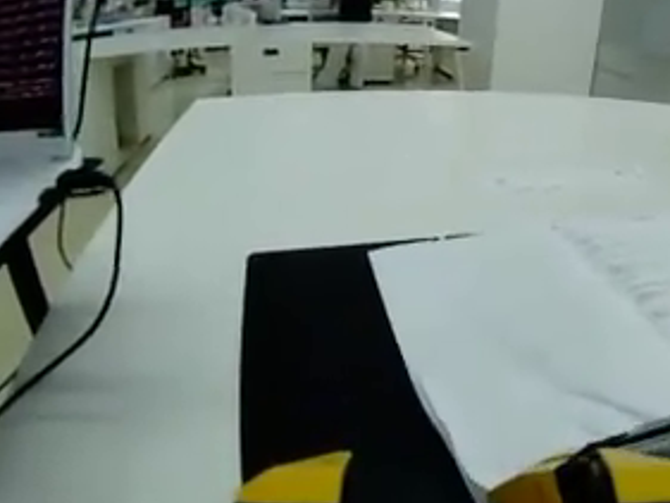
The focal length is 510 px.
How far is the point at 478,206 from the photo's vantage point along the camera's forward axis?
21.47 inches

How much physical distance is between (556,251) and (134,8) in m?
6.091

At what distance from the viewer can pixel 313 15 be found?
4422mm

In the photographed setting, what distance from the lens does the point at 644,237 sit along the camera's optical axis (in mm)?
441

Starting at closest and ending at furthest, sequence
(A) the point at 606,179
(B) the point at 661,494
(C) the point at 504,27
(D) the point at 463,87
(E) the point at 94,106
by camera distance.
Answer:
(B) the point at 661,494 → (A) the point at 606,179 → (E) the point at 94,106 → (C) the point at 504,27 → (D) the point at 463,87

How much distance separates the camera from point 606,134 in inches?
32.73

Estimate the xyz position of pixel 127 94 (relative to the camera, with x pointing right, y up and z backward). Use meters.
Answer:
(-1.437, 0.988, -3.040)

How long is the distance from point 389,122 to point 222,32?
212.3cm

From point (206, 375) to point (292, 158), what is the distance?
0.430 m

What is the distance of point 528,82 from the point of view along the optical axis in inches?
108.59

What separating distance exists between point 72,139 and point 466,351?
1.012ft

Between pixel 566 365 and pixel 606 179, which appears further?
pixel 606 179

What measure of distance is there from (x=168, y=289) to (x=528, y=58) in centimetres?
284.8

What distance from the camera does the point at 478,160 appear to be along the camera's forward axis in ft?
2.229

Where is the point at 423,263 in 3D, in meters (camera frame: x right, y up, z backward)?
(0.077, -0.010, -0.437)

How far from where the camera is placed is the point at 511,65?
2694mm

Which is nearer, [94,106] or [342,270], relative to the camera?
[342,270]

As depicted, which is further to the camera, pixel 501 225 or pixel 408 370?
pixel 501 225

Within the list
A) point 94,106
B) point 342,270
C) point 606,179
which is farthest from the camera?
point 94,106

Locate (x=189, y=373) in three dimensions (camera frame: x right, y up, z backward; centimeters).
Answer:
(-10.4, -8.2, -33.2)

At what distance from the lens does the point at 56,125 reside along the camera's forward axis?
0.984 feet

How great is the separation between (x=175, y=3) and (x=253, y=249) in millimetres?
5767

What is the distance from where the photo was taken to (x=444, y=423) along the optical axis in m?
0.277
